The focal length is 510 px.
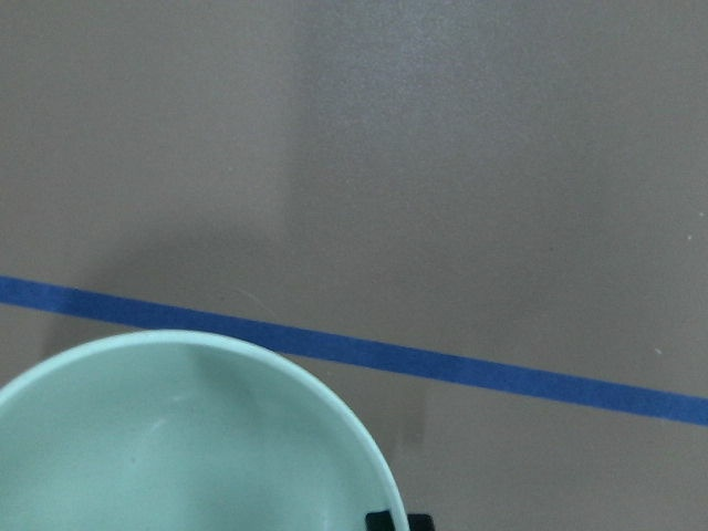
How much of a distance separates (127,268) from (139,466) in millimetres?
70

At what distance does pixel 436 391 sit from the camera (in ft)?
0.605

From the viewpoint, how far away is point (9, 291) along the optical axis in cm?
18.5

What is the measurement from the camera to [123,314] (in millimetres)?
184

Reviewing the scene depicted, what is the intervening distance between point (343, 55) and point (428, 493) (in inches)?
6.32

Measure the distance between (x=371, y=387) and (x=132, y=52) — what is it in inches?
5.81

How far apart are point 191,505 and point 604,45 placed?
21.8cm

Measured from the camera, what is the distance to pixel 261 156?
18.3cm

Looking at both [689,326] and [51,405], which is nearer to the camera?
[51,405]

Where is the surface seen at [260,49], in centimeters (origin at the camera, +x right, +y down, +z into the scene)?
(-3.3, -7.6, 18.2)

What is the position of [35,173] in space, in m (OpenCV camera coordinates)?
(-0.115, -0.033, 0.183)

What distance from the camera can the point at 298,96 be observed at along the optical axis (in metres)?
0.182

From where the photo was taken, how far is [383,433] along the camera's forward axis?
0.185 metres

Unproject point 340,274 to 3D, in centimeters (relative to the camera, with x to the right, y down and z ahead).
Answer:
(-0.5, 0.4, 18.4)

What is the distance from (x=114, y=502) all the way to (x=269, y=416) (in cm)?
6.0

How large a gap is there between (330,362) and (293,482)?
0.143ft

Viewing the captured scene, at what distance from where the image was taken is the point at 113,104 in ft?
0.598

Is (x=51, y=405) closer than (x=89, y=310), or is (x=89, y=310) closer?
(x=51, y=405)

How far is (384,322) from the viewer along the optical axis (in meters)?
0.184

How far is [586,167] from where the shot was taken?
0.182m

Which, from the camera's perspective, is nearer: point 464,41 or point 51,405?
point 51,405
